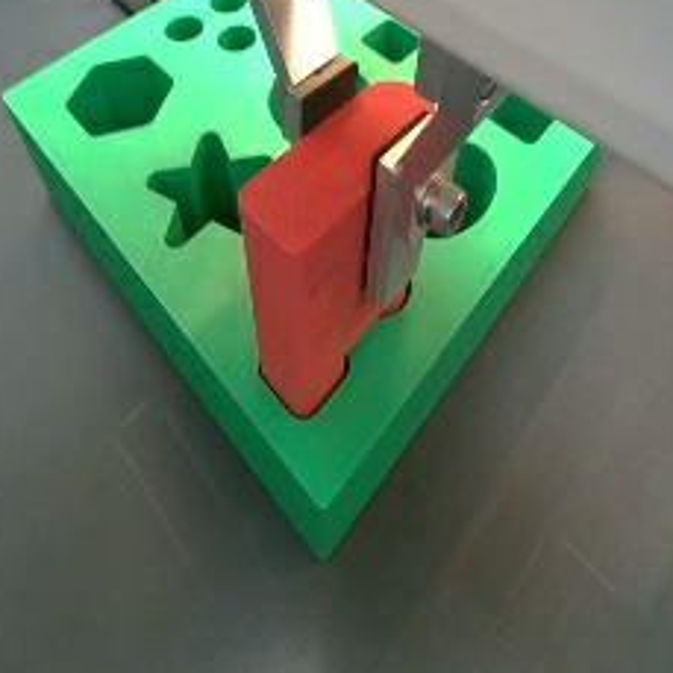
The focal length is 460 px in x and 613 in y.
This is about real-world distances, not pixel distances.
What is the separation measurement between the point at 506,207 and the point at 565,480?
9.3 centimetres

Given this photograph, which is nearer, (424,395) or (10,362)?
(424,395)

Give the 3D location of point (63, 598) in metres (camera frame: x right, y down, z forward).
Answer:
(-0.106, 0.076, 0.173)

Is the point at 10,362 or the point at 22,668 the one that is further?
the point at 10,362

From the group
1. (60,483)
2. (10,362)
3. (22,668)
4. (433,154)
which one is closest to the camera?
(433,154)

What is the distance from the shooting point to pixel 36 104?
0.745 feet

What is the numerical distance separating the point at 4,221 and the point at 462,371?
26.1 cm

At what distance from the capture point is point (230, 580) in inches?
7.04

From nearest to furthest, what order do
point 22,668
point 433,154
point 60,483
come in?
point 433,154, point 22,668, point 60,483

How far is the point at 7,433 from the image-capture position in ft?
0.660

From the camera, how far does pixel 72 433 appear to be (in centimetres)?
20.2

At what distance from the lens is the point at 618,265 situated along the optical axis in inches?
10.07

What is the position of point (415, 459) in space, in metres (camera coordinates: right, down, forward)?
(0.035, 0.041, 0.203)

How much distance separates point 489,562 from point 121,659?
0.143 m

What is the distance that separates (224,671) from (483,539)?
0.353 feet

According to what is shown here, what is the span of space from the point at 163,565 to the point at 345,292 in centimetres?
11.5

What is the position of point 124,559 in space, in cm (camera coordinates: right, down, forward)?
(-8.4, 6.7, 18.0)

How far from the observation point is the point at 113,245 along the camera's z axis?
7.52 inches

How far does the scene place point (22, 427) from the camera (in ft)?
0.665

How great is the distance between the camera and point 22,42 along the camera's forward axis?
0.333 m

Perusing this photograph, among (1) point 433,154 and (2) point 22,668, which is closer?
(1) point 433,154

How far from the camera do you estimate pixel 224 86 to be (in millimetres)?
234

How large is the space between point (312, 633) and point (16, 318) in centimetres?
18.7
